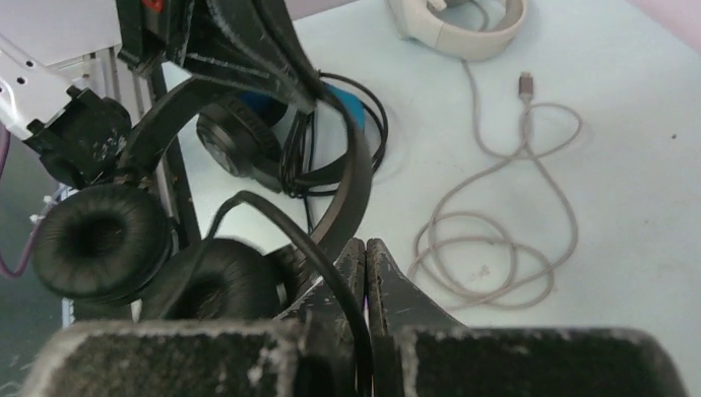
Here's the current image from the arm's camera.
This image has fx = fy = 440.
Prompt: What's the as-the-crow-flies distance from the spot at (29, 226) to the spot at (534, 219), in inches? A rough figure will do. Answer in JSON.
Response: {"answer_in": 23}

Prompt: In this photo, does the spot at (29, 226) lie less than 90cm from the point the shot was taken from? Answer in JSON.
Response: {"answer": true}

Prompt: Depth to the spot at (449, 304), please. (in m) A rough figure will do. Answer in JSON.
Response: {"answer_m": 0.43}

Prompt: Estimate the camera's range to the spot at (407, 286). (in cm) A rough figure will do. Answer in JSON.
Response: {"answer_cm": 10}

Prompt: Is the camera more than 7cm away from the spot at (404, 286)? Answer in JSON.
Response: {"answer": true}

